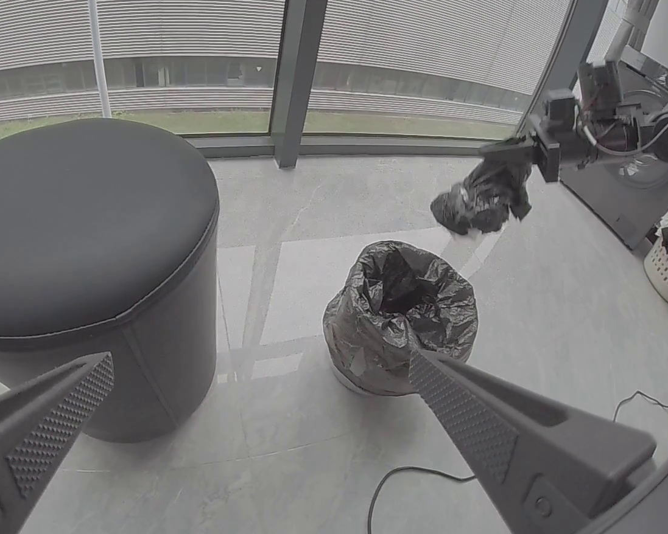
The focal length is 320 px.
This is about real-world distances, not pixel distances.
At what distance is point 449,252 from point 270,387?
0.69m

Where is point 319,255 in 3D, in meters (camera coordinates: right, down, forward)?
(-0.037, -0.031, 0.861)

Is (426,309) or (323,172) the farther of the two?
(323,172)

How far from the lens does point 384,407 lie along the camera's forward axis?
655 millimetres

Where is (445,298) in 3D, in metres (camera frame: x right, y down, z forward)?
(0.193, 0.058, 0.559)

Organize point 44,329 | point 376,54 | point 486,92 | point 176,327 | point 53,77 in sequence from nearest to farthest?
point 44,329 < point 176,327 < point 53,77 < point 376,54 < point 486,92

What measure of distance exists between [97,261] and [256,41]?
0.93 meters

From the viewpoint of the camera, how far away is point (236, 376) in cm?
60.6

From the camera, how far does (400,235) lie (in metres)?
1.01

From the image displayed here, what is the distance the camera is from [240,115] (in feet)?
3.25

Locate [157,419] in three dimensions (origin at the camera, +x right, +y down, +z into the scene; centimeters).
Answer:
(-23.1, 22.6, 38.6)

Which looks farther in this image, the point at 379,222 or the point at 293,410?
the point at 379,222

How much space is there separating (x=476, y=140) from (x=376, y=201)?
0.90m

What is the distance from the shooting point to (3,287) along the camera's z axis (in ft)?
0.48

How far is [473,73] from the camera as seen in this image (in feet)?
3.99

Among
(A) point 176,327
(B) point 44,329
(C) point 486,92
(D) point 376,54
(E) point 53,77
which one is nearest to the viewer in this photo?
(B) point 44,329

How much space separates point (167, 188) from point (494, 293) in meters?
0.96

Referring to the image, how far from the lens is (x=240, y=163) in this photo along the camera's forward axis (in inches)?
40.32

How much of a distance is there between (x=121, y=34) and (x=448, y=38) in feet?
3.89

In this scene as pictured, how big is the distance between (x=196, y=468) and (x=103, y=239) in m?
0.48

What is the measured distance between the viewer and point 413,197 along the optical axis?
1.16 metres

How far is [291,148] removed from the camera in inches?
40.03

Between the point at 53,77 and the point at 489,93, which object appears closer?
the point at 53,77
